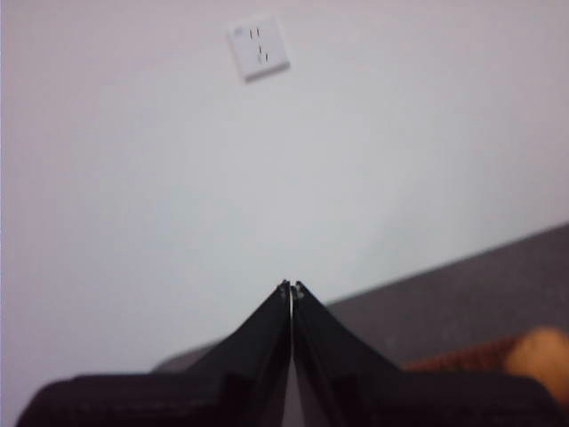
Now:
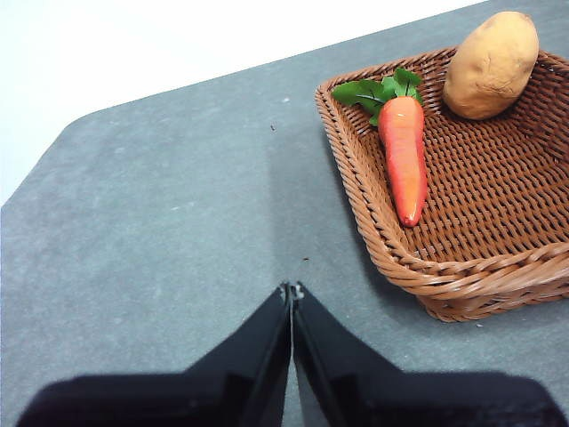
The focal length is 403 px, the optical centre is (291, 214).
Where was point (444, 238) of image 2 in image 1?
out of view
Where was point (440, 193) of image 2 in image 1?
out of view
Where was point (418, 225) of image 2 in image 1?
out of view
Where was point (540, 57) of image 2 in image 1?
out of view
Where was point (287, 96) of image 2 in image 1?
hidden
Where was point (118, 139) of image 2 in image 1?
hidden
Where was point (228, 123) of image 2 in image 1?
hidden
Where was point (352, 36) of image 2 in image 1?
[397, 280]
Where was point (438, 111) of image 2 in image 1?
hidden
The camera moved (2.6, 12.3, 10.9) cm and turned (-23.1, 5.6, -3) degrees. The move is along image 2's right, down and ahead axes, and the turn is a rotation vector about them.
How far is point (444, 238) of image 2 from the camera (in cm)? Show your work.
Same point in image 1: out of view, so can't triangulate
Estimated depth ~ 26.6 cm
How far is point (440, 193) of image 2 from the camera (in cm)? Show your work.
Same point in image 1: out of view, so can't triangulate
Estimated depth ~ 30.6 cm
